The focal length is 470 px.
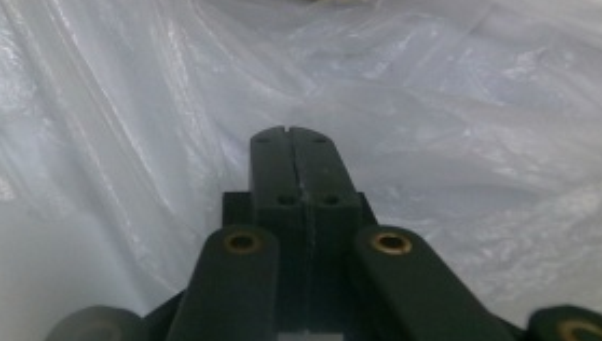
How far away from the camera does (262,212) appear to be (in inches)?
3.04

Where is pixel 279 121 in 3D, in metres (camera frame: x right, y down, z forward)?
(-0.005, -0.011, 0.105)

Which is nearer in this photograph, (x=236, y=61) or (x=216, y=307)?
(x=216, y=307)

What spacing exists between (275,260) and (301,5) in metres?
0.074

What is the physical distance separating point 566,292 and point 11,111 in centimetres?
11.9

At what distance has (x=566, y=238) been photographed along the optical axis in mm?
98

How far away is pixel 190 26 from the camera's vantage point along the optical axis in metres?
0.114

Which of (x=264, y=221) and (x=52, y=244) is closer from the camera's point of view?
(x=264, y=221)

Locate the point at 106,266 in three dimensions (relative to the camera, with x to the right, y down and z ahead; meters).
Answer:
(-0.045, 0.022, 0.106)

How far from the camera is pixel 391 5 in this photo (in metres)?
0.119

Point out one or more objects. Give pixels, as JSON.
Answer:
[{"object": "wrinkled film", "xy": [458, 83]}]

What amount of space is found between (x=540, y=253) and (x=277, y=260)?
0.187 feet

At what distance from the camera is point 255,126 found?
0.340 feet

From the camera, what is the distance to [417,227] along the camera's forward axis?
99 mm

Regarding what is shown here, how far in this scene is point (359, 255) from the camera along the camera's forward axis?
0.232 feet

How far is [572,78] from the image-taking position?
116 mm

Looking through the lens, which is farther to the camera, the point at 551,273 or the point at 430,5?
the point at 430,5

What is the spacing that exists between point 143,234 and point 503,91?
8.7cm
